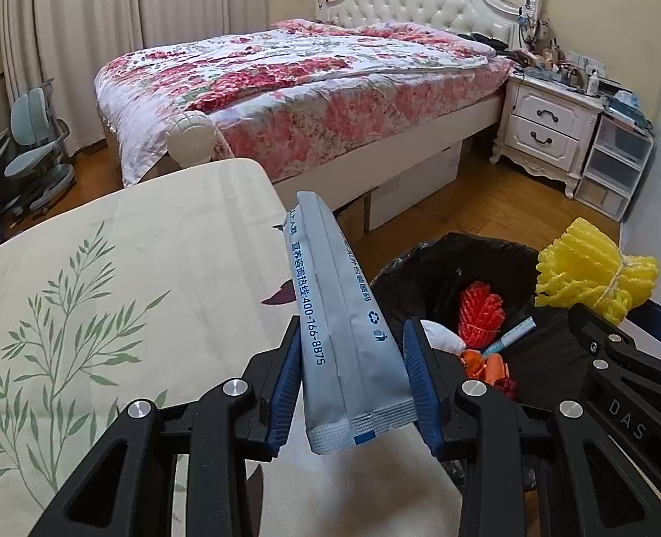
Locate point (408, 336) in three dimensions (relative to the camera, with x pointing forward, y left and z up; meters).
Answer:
(0.110, -0.027, -0.024)

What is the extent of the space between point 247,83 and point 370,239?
747 mm

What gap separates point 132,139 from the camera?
20.81 inches

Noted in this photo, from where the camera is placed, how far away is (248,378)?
0.281 ft

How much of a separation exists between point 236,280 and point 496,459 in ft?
0.639

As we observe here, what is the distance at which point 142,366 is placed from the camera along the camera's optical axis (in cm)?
16.7

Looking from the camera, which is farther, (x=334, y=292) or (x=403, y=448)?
(x=403, y=448)

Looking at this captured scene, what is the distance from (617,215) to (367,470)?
1.900 metres

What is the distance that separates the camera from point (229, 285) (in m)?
0.215

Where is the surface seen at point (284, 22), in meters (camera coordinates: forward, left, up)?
(1.931, 0.386, 1.826)

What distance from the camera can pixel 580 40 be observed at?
1.125 m

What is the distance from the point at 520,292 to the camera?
0.343 m

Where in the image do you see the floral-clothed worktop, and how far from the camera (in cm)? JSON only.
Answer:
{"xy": [91, 275], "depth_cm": 22.1}

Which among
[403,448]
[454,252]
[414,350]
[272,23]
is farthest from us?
[272,23]

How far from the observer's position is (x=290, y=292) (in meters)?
0.213

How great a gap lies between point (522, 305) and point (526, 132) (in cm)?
150.8

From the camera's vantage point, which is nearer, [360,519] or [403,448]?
[360,519]

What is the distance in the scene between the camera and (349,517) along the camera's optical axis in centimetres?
11.6
